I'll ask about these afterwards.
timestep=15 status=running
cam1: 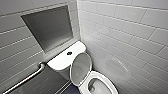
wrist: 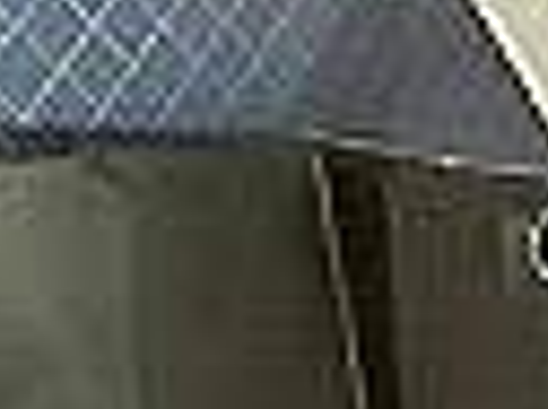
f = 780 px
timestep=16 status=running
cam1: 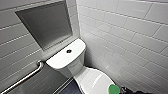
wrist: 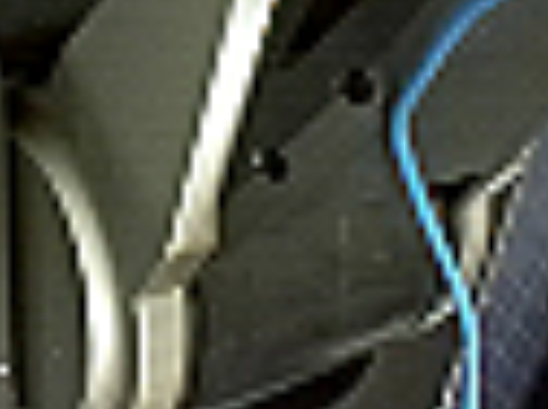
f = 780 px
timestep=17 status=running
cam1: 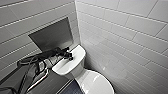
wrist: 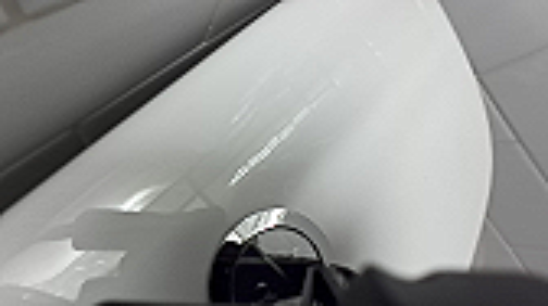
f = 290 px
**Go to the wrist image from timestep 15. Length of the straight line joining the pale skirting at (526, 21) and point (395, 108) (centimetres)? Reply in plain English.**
It comes to 18.9 cm.

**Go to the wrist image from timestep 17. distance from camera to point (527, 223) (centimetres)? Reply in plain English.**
34.8 cm from the camera.

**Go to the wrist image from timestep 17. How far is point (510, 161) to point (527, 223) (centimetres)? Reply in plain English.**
They're about 9.4 cm apart.

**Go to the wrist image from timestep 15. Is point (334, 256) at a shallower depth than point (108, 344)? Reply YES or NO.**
NO

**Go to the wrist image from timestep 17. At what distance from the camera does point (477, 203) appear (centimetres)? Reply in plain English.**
That's 21.2 cm.

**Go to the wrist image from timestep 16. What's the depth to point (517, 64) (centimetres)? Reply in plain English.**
21.9 cm, roughly.

